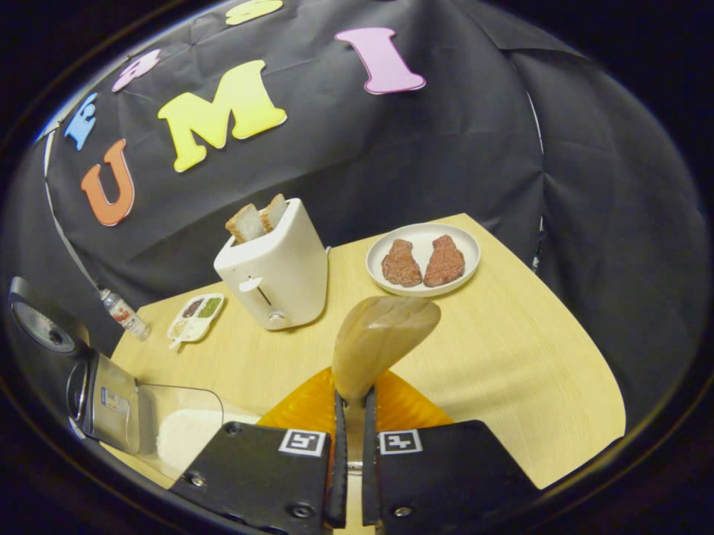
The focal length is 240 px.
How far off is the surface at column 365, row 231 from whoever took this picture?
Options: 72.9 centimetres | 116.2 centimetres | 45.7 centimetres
72.9 centimetres
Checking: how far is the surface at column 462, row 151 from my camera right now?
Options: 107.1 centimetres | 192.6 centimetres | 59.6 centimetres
59.6 centimetres
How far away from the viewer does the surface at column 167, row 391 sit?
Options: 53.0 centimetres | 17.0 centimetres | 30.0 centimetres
30.0 centimetres
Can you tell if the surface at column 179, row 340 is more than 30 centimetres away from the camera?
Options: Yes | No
Yes
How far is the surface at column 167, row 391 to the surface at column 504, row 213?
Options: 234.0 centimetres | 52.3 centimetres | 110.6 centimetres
110.6 centimetres
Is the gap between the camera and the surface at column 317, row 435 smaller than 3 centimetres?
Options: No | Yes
No
